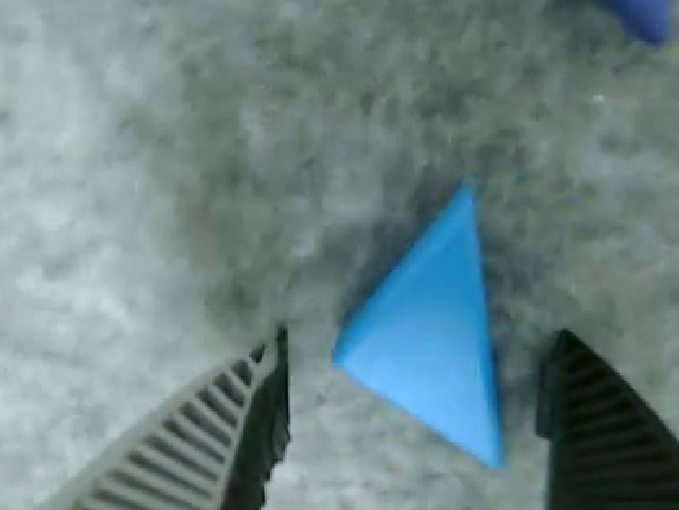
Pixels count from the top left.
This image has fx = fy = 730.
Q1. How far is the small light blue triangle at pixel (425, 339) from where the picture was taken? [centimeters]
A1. Roughly 11.5 centimeters.

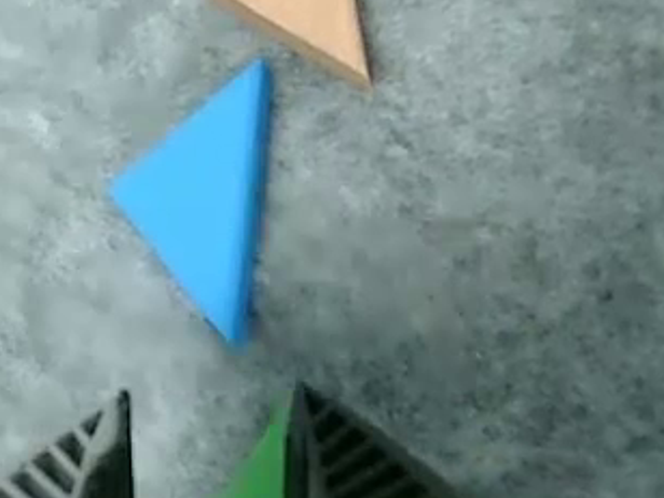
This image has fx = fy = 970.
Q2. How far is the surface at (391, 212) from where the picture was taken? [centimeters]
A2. Roughly 16.0 centimeters.

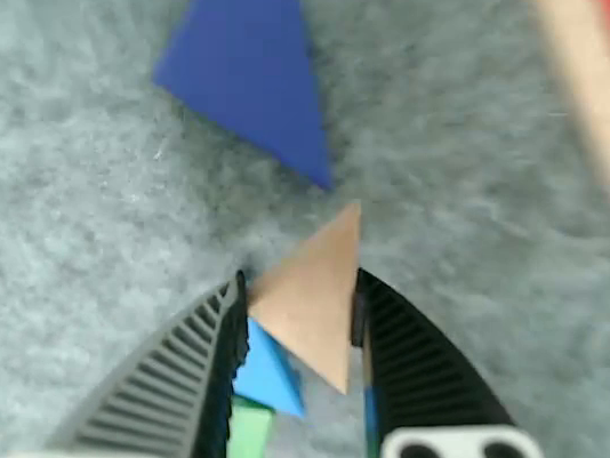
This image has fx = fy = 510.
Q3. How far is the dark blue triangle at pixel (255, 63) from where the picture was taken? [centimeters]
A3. Roughly 11.4 centimeters.

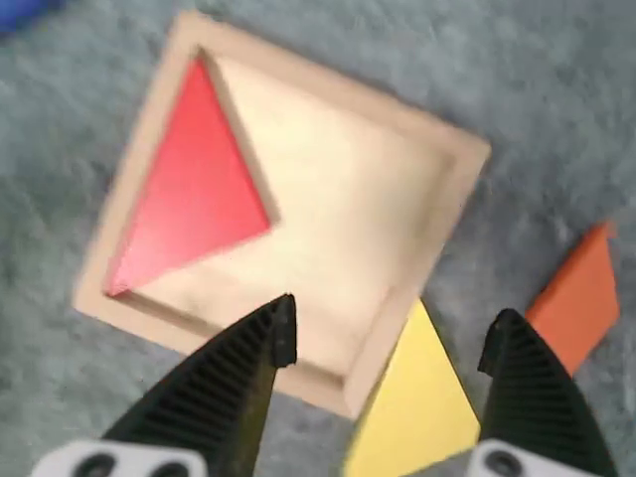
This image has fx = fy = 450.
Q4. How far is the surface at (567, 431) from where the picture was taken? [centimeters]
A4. Roughly 8.1 centimeters.

